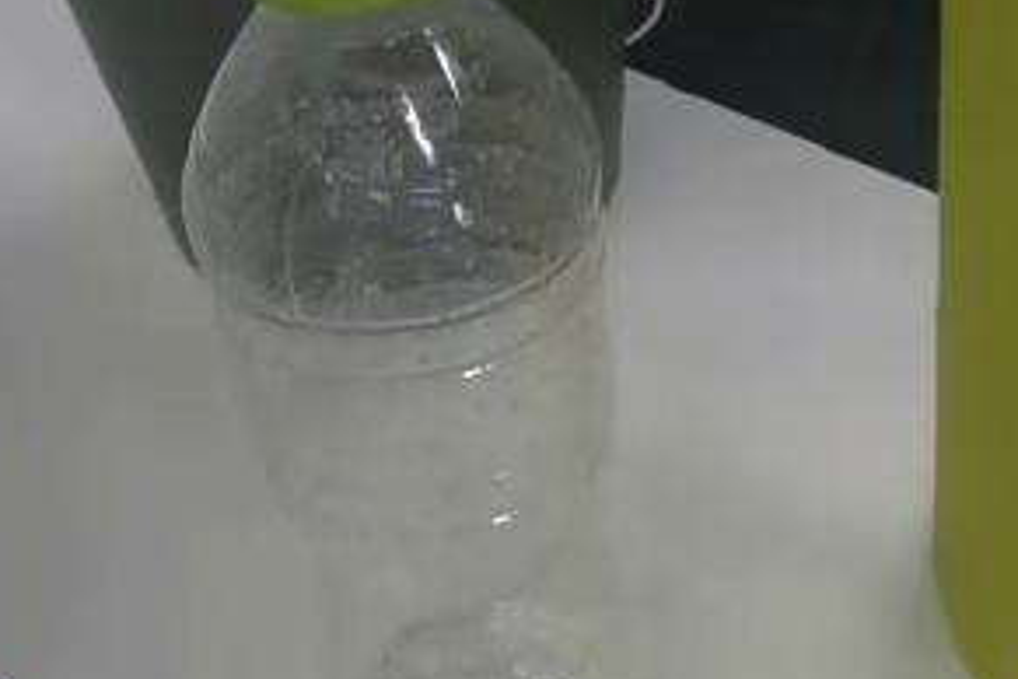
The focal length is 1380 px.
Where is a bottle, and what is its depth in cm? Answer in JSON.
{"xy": [397, 232], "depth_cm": 18.8}
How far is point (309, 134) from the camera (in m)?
0.186
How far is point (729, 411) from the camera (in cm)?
38.1
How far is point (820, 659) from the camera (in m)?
0.320
